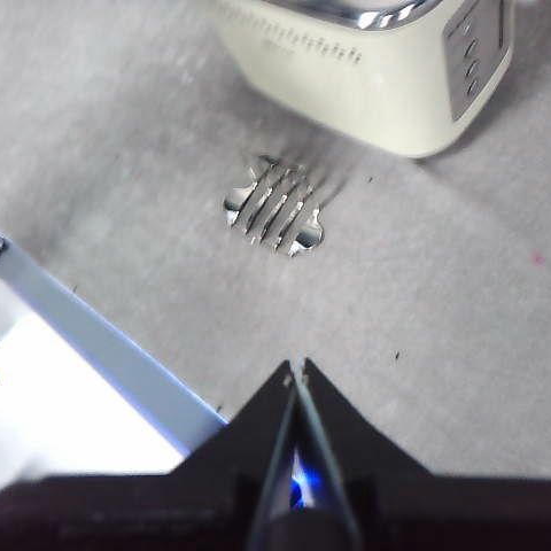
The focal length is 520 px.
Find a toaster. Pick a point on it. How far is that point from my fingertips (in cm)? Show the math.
Where the fingertips would meet: at (301, 397), depth ~ 12.3 cm
Toaster: at (398, 74), depth ~ 34.6 cm
Ahead = object depth - fingertip depth = 34.6 - 12.3 = 22.3 cm
Right of the fingertips ~ 6.7 cm
Down from the fingertips ~ -16.3 cm
Straight-line distance = sqrt(ahead**2 + right**2 + down**2) = sqrt(22.3**2 + 6.7**2 + (-16.3)**2) = 28.4 cm
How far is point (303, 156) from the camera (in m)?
0.510
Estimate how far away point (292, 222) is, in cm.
49.0
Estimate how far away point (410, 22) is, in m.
0.305
